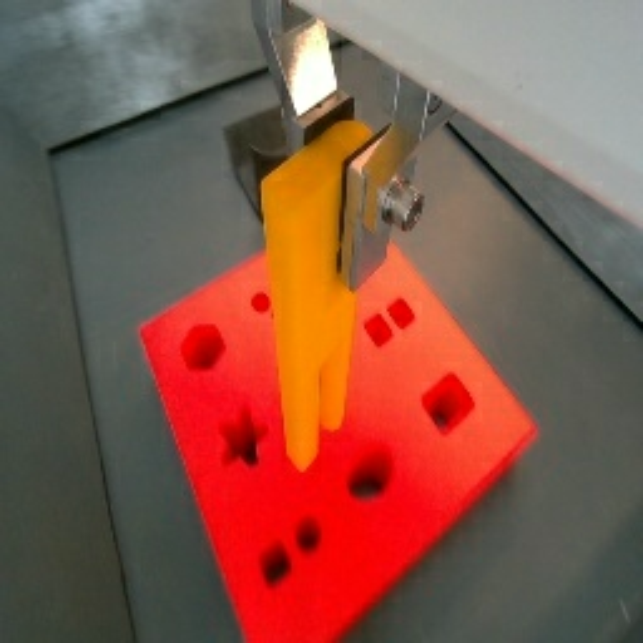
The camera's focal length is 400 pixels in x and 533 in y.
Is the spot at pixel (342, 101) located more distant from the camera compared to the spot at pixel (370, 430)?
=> no
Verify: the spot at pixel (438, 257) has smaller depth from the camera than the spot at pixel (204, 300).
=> no
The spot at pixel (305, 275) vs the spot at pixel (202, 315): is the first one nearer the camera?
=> yes
